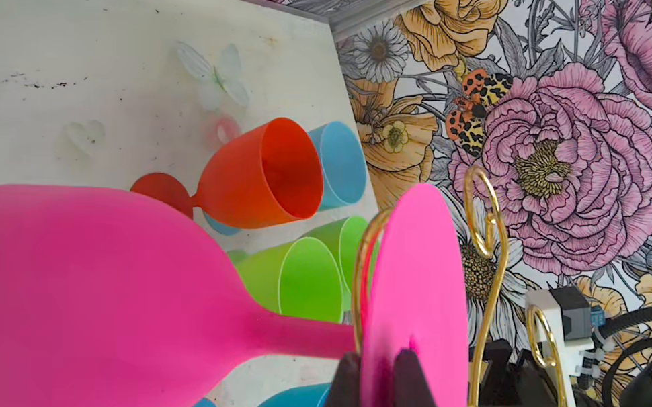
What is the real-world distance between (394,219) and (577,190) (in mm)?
766

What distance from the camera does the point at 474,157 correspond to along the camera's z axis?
83.0 centimetres

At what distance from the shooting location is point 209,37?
574 millimetres

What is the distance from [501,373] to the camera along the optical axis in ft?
1.42

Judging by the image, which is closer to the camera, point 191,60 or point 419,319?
point 419,319

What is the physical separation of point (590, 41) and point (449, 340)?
747 millimetres

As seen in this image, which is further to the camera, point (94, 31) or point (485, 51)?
point (485, 51)

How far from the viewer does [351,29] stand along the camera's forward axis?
89.1 cm

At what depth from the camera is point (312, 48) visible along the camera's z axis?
2.532ft

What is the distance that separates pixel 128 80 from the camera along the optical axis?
472 mm

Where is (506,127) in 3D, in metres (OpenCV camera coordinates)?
(0.331, -0.132, 0.787)

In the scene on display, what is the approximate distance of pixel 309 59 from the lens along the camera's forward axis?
76.1cm

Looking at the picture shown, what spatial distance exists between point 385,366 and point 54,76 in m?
0.42

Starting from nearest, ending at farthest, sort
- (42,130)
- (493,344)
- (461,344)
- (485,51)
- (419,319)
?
(419,319), (461,344), (42,130), (493,344), (485,51)

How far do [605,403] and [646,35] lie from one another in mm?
547

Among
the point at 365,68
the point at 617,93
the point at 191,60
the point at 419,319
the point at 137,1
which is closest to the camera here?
the point at 419,319

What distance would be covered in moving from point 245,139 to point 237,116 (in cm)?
22.6

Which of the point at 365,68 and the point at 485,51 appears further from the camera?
the point at 365,68

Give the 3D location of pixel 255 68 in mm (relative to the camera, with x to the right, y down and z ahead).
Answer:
(-99, -184, 641)

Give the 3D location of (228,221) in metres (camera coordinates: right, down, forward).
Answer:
(-0.080, 0.010, 0.409)

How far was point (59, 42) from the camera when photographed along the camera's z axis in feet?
1.38

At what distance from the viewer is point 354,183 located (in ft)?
1.59

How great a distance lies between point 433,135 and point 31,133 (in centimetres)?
65.1
